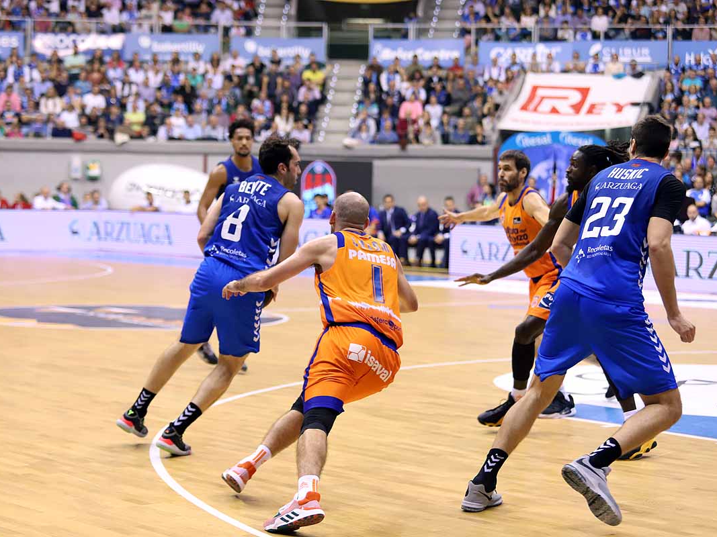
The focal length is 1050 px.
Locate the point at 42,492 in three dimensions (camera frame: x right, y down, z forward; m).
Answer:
(-1.71, 1.21, 5.68)

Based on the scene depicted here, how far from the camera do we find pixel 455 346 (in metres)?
11.7

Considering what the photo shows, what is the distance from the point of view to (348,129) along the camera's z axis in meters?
27.4

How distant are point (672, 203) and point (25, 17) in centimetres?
2872

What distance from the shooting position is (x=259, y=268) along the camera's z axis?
6.81 m

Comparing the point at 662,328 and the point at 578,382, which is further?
the point at 662,328

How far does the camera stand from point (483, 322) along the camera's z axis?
13.8 meters

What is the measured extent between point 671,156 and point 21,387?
628 inches

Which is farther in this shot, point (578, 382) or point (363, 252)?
point (578, 382)

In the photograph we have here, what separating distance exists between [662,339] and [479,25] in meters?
16.5

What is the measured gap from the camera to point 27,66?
2906 cm

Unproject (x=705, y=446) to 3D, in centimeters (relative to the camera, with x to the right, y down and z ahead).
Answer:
(234, 120, 713)

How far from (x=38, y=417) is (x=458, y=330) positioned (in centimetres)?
643

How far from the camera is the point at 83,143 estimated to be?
27.5m

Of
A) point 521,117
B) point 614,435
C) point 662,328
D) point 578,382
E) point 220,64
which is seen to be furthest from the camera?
point 220,64

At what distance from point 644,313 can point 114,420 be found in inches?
160

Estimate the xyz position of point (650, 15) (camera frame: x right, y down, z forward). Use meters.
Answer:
(7.19, -6.24, 26.08)

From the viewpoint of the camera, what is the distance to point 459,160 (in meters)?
25.4

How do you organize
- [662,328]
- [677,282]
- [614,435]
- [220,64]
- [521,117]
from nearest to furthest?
[614,435] → [662,328] → [677,282] → [521,117] → [220,64]

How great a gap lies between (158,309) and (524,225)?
290 inches

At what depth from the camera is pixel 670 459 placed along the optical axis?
6.79 meters

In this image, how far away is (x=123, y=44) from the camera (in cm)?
2954

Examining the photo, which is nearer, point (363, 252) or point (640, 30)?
point (363, 252)
